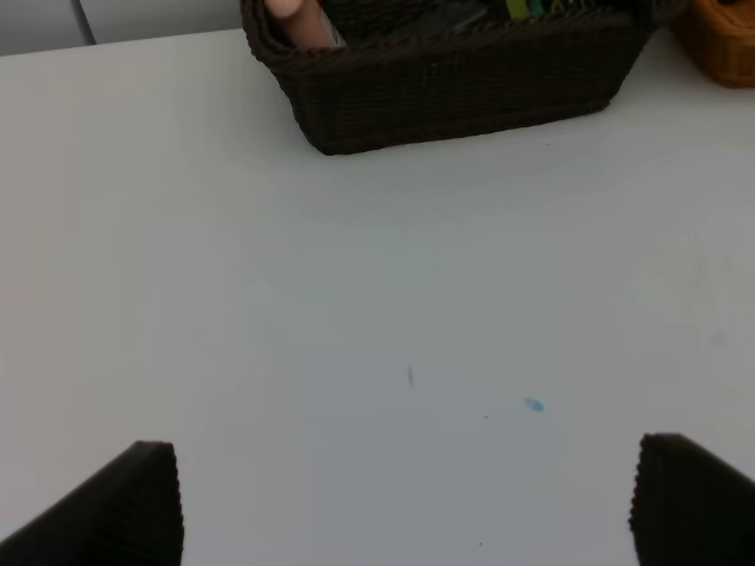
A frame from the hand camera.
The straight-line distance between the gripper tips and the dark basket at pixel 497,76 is 42.3 centimetres.
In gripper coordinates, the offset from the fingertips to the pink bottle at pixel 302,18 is 5.7 centimetres to the left, 5.2 centimetres up and 43.7 centimetres forward.
